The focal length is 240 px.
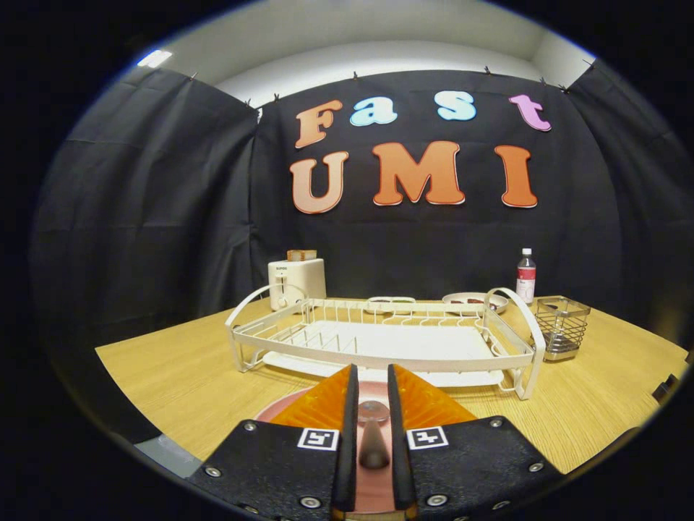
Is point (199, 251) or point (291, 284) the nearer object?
point (291, 284)

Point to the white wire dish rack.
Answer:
(383, 340)

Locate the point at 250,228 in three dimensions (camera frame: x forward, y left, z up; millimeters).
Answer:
(1005, 439, 169)

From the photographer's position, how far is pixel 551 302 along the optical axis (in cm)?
50.2

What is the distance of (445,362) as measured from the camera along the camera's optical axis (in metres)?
0.19

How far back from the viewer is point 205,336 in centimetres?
42.5

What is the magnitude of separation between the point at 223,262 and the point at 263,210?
1.016 ft

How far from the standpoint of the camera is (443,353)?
0.32m

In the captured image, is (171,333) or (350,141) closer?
(171,333)

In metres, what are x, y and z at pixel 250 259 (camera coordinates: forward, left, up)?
(0.994, 0.430, 0.009)

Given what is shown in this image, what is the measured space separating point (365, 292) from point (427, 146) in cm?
68.5

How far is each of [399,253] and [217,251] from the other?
2.446ft

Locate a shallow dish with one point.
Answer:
[471,299]

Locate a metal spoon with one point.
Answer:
[374,414]

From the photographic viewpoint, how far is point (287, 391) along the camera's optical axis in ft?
0.79

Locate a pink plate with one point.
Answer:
[284,402]

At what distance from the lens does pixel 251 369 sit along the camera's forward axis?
0.30 meters

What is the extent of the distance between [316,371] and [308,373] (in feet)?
0.04

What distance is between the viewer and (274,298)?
2.063 ft

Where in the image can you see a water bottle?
(526,275)

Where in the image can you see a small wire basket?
(562, 325)

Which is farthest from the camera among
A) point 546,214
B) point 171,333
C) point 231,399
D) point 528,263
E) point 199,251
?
point 199,251

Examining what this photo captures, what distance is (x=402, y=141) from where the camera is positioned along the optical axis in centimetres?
80.1
